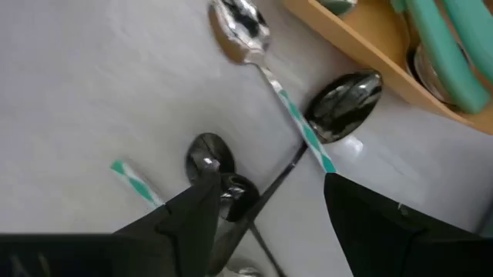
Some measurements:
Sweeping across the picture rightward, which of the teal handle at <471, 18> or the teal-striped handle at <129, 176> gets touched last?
The teal handle.
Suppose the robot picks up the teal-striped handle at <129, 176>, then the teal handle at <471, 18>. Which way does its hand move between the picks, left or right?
Right.
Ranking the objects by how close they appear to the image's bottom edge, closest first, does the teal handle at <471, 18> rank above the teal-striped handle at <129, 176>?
No.
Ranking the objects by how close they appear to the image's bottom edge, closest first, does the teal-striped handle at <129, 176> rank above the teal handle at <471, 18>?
Yes.
